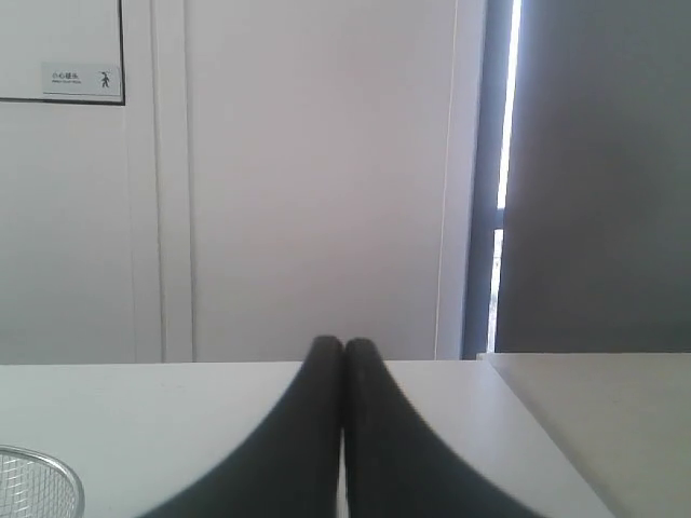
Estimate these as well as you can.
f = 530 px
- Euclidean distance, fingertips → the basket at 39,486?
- Roughly 40.0 cm.
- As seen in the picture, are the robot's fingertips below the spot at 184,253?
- Yes.
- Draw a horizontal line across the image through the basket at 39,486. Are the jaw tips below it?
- No.
